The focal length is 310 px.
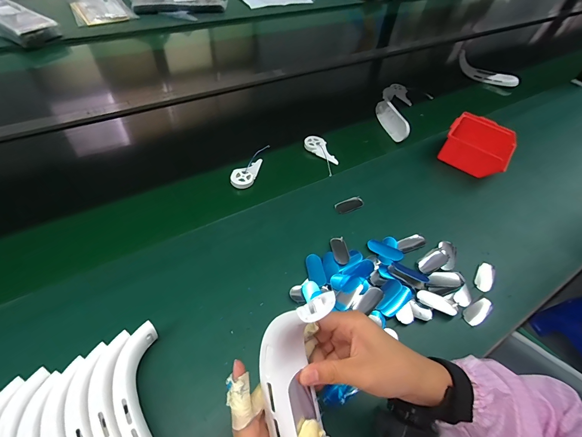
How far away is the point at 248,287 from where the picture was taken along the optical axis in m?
0.452

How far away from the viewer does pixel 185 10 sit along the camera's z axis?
3.539 feet

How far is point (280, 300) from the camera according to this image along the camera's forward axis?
445mm

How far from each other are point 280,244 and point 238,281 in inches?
3.62

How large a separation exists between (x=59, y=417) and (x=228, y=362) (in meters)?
0.173

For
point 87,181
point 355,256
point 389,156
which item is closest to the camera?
point 355,256

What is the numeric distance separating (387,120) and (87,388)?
0.756 m

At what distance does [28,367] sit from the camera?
338 millimetres

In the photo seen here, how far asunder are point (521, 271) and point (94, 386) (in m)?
0.620

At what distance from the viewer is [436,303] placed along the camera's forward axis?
44.4cm

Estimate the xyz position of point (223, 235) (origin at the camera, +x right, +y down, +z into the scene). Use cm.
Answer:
(-10.9, 2.7, 49.1)

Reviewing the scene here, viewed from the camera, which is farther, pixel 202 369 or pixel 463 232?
pixel 463 232

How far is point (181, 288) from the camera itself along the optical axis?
0.434 metres

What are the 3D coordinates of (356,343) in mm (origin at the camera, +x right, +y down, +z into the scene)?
(60, 113, 279)

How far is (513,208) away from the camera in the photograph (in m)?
0.589

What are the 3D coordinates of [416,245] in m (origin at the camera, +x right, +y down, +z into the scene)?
(0.213, 0.046, 0.521)

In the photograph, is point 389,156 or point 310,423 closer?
point 310,423

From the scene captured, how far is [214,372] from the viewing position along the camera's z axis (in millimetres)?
383

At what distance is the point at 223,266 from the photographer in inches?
18.18

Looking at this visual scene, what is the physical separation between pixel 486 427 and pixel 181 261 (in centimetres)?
41.3

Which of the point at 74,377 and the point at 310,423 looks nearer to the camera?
the point at 310,423

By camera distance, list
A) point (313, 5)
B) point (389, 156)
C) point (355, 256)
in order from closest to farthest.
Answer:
point (355, 256) → point (389, 156) → point (313, 5)

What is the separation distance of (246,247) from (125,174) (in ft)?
6.466
